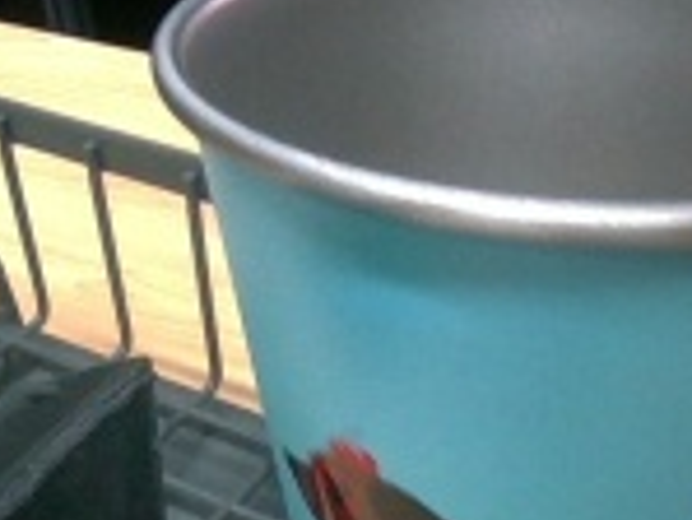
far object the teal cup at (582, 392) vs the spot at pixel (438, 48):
spot at pixel (438, 48)
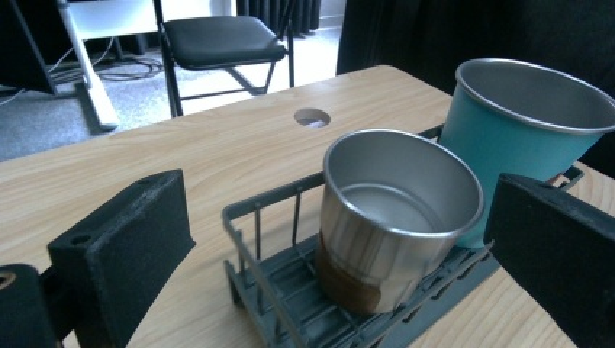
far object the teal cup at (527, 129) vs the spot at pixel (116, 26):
spot at pixel (116, 26)
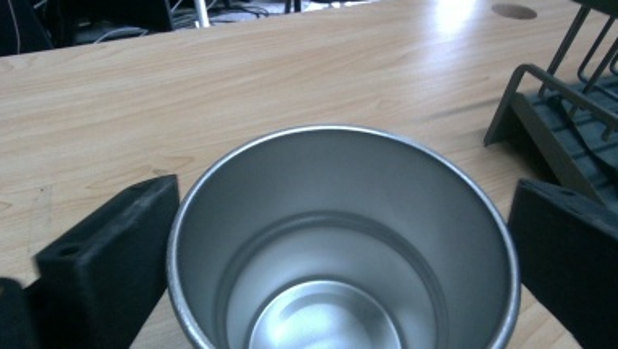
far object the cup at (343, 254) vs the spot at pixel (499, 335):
cup at (343, 254)
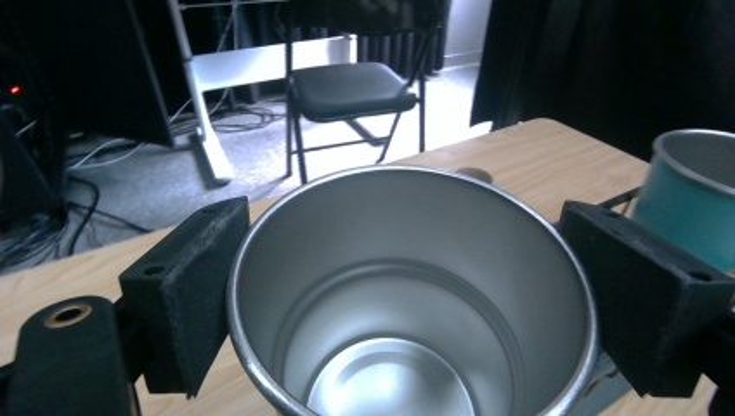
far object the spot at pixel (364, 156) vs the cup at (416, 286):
spot at pixel (364, 156)
